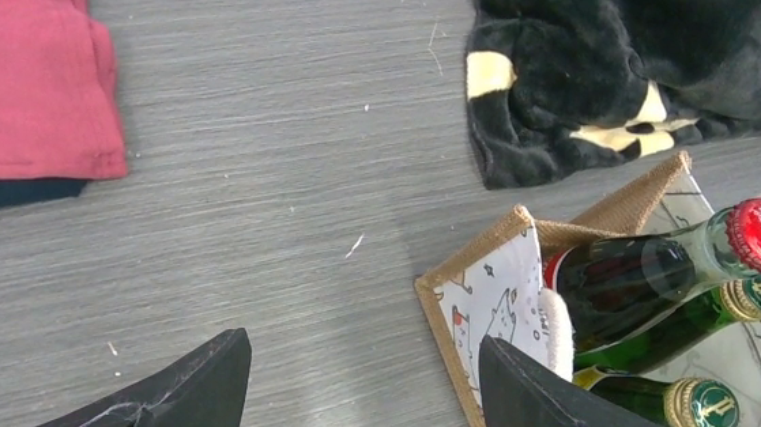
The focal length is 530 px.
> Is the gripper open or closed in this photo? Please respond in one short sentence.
The gripper is open.
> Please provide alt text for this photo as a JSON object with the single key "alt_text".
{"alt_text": "A wrist-camera view of a grey surface with glass bottles in a fabric-lined container, a dark plush cloth with yellow patches, and a folded red cloth."}
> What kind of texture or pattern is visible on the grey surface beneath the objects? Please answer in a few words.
A streaky, wood-grain pattern
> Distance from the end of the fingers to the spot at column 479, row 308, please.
21.6 centimeters
